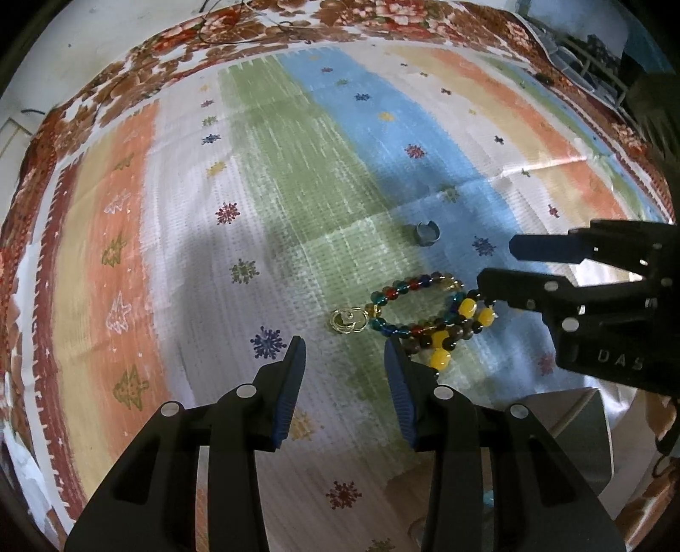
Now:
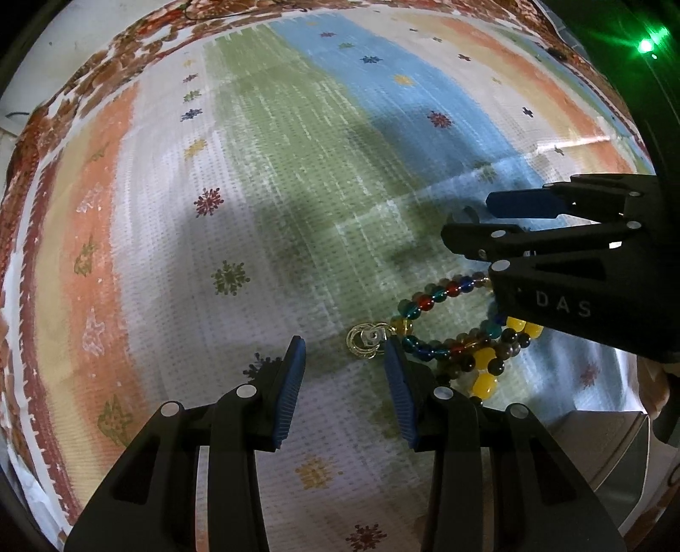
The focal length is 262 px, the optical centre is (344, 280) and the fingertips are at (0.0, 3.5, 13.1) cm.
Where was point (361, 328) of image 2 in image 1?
[341, 311]
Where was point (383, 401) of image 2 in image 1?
[357, 368]
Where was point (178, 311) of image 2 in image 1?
[200, 294]
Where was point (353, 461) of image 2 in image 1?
[332, 417]
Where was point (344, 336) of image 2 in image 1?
[329, 316]
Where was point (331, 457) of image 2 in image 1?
[315, 412]
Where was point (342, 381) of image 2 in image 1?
[325, 350]
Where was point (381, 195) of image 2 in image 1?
[361, 213]
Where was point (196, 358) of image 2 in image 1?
[213, 330]
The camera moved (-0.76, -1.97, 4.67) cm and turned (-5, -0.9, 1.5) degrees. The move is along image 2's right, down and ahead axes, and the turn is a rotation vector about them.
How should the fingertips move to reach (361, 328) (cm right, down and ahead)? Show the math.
Same point in image 1: (341, 311)
Lens distortion: small
Without the rotation = (341, 311) rotated by (5, 0.9, -1.5) degrees = (346, 288)
Shift in y = 288 − 328 = -40 px
Pixels from centre = 288 − 280 = 8 px
Depth = (focal length × move down − pixels from centre × move ahead) ÷ shift = (262 × (-1.97) − 8 × 4.67) ÷ (-40) = (-516.14 − 37.36) ÷ (-40) = -553.5 ÷ (-40) = 13.8 cm
Right of the camera = (x − centre x) × depth ÷ focal length = (361 − 344) × 13.8 ÷ 262 = 0.9 cm
Down from the camera = (y − centre y) × depth ÷ focal length = (328 − 280) × 13.8 ÷ 262 = 2.5 cm
Offset = (right, down, depth) − fingertips = (0.9, 2.5, 13.8) − (0.0, 3.5, 13.1) = (0.9, -1.0, 0.7) cm
Between the fingers? maybe
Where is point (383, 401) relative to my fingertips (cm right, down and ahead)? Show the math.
Same point in image 1: (357, 368)
Lens distortion: too large to triangulate
Depth by eye ≈ 12.4 cm
Right of the camera ≈ 2.0 cm
Down from the camera ≈ 6.3 cm
Offset = (right, down, depth) − fingertips = (2.0, 6.3, 12.4) − (0.0, 3.5, 13.1) = (2.0, 2.8, -0.7) cm
Between the fingers? no
